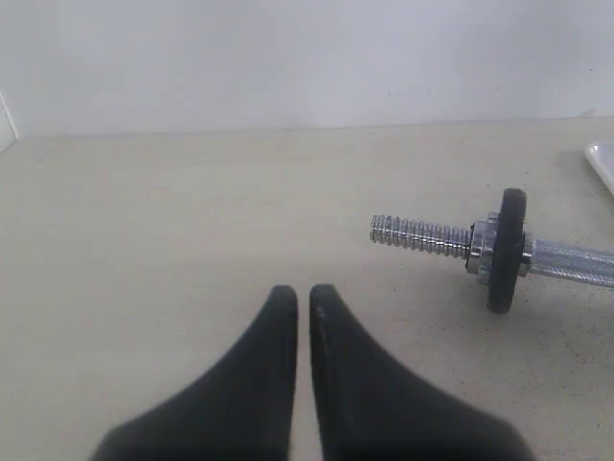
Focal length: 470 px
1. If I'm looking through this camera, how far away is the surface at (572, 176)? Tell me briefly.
The distance from the camera to the surface at (572, 176) is 0.529 metres.
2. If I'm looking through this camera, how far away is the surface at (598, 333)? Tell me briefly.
The distance from the camera to the surface at (598, 333) is 0.341 metres.
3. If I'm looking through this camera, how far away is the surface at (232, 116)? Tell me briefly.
The distance from the camera to the surface at (232, 116) is 0.653 metres.
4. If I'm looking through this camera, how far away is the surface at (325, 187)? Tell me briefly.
The distance from the camera to the surface at (325, 187) is 0.527 metres.
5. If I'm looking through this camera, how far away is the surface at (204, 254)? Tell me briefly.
The distance from the camera to the surface at (204, 254) is 0.431 metres.
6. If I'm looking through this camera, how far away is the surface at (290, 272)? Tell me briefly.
The distance from the camera to the surface at (290, 272) is 0.407 metres.
